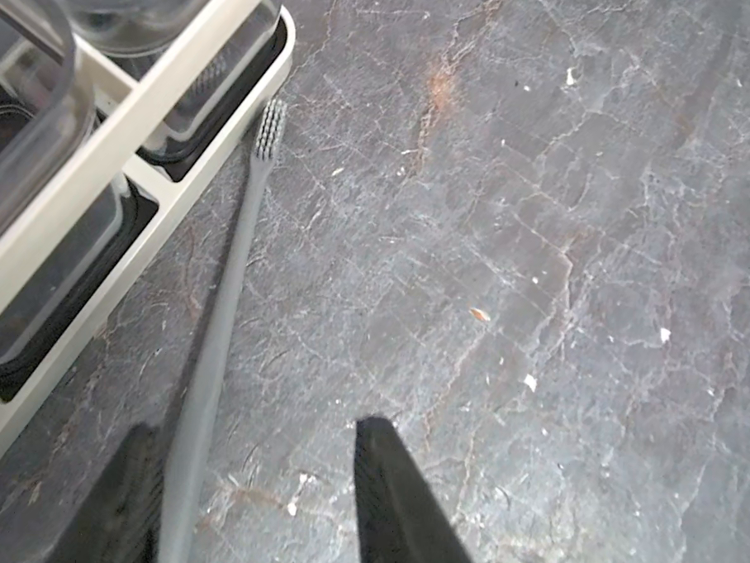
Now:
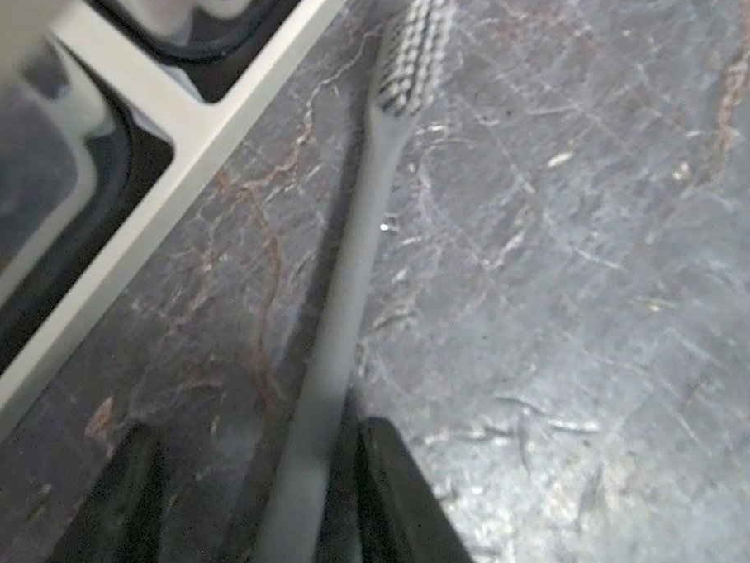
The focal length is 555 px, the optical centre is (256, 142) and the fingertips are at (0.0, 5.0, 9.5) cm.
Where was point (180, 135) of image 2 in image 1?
[161, 198]
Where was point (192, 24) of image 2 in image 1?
[166, 145]
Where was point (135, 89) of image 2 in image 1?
[141, 178]
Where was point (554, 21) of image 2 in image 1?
[330, 102]
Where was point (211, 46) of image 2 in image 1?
[176, 155]
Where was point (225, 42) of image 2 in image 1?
[183, 152]
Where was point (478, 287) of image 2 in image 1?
[299, 240]
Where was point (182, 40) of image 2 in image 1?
[161, 153]
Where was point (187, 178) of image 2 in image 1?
[165, 220]
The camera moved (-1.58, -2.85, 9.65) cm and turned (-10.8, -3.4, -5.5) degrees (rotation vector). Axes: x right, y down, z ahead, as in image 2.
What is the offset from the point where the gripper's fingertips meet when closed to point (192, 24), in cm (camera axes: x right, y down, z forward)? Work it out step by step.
Match in image 1: (166, 145)
Lens distortion: small, but non-square pixels can throw off triangulation
Estimated depth ~ 9.1 cm
Right of the camera = (x - centre x) * depth / focal length = (192 - 256) * 9.1 / 555 = -1.0 cm
Down from the camera = (y - centre y) * depth / focal length = (24 - 142) * 9.1 / 555 = -1.9 cm
From the fingertips = (right, down, depth) - fingertips = (-1.0, -1.9, 9.1) - (0.0, 5.0, 9.5) = (-1.0, -6.9, -0.4) cm
Is that point where the fingertips would close? no
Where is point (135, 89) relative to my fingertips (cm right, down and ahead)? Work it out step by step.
Match in image 1: (141, 178)
Lens distortion: small, but non-square pixels can throw off triangulation
Estimated depth ~ 9.0 cm
Right of the camera = (x - centre x) * depth / focal length = (135 - 256) * 9.0 / 555 = -2.0 cm
Down from the camera = (y - centre y) * depth / focal length = (89 - 142) * 9.0 / 555 = -0.9 cm
From the fingertips = (right, down, depth) - fingertips = (-2.0, -0.9, 9.0) - (0.0, 5.0, 9.5) = (-2.0, -5.9, -0.5) cm
Is that point where the fingertips would close? no
